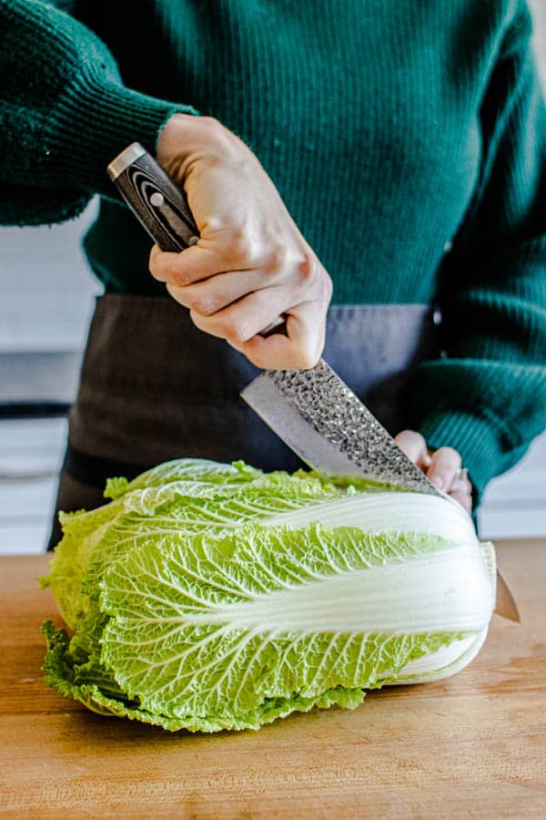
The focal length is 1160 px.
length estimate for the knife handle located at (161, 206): 128 mm
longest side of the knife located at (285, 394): 355 mm
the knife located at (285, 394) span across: 48 mm
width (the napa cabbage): 130 mm
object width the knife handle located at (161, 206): 26 mm
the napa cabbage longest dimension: 228 mm
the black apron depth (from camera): 767 mm
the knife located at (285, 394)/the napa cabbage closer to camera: The napa cabbage
